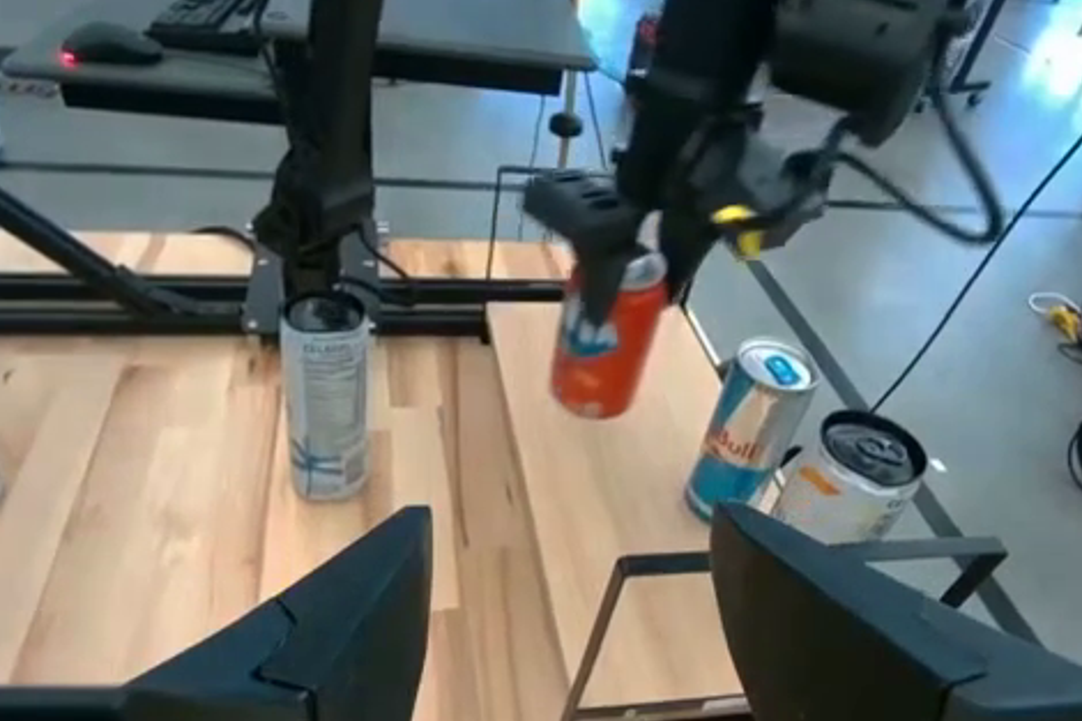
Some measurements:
Operator: Would denying that the red can near 599,355 is to the right of the blue-and-silver canned beverage near 323,319 be a mistake?
Robot: Yes.
Operator: To touch the red can near 599,355 and then the blue-and-silver canned beverage near 323,319, should the gripper travel to the right or left?
Robot: Left.
